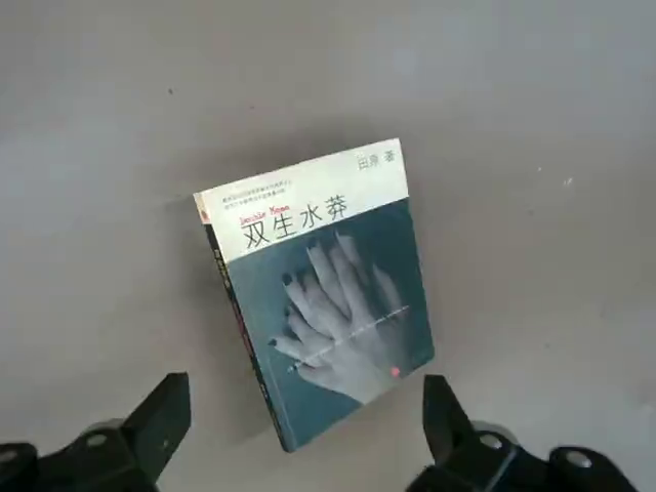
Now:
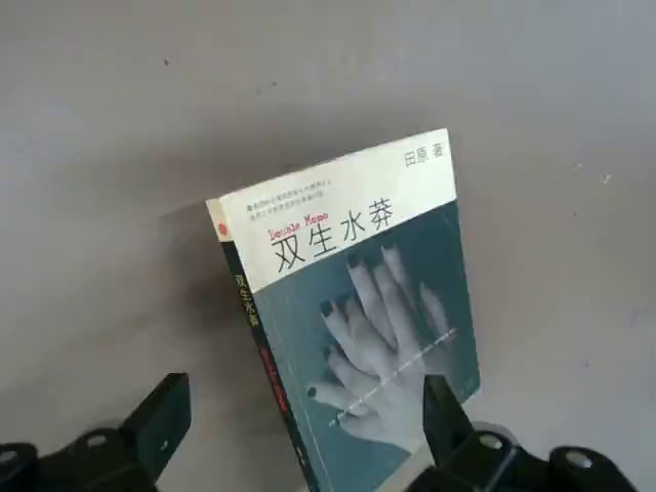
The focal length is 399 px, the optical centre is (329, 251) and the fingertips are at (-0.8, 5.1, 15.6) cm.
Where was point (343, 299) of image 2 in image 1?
[301, 272]
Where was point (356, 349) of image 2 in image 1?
[312, 313]
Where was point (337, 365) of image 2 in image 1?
[296, 324]
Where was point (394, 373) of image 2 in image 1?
[347, 336]
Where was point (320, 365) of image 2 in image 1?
[280, 323]
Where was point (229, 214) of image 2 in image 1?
[208, 204]
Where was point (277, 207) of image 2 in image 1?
[247, 200]
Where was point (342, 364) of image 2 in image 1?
[300, 324]
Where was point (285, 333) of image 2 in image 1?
[251, 295]
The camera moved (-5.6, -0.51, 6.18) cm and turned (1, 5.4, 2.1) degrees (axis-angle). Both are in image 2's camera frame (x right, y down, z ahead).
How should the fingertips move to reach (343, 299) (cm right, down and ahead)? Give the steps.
Match in image 1: (301, 272)
Lens distortion: small
With the camera's turn undone = (301, 272) rotated by (-1, -5.4, -2.1) degrees = (264, 281)
Disparity in x = 264 - 343 = -79 px
Pixels from centre = 264 - 329 = -65 px
Depth = (focal length * move right - pixels from centre * move ahead) / disparity = (399 * (-5.6) - (-65) * 6.18) / (-79) = (-2234.4 - (-401.7)) / (-79) = -1832.7 / (-79) = 23.2 cm
Right of the camera = (x - centre x) * depth / focal length = (343 - 329) * 23.2 / 399 = 0.8 cm
Down from the camera = (y - centre y) * depth / focal length = (299 - 251) * 23.2 / 399 = 2.8 cm
Offset = (right, down, depth) - fingertips = (0.8, 2.8, 23.2) - (-0.8, 5.1, 15.6) = (1.6, -2.3, 7.6) cm
If I closed now, would that point be between the fingertips? no
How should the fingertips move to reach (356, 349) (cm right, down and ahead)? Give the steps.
Match in image 1: (312, 313)
Lens distortion: small
With the camera's turn undone = (312, 313) rotated by (-1, -5.4, -2.1) degrees = (276, 322)
Disparity in x = 276 - 356 = -80 px
Pixels from centre = 276 - 329 = -53 px
Depth = (focal length * move right - pixels from centre * move ahead) / disparity = (399 * (-5.6) - (-53) * 6.18) / (-80) = (-2234.4 - (-327.54)) / (-80) = -1906.86 / (-80) = 23.8 cm
Right of the camera = (x - centre x) * depth / focal length = (356 - 329) * 23.8 / 399 = 1.6 cm
Down from the camera = (y - centre y) * depth / focal length = (349 - 251) * 23.8 / 399 = 5.8 cm
Offset = (right, down, depth) - fingertips = (1.6, 5.8, 23.8) - (-0.8, 5.1, 15.6) = (2.4, 0.7, 8.2) cm
If I closed now, would that point be between the fingertips? no
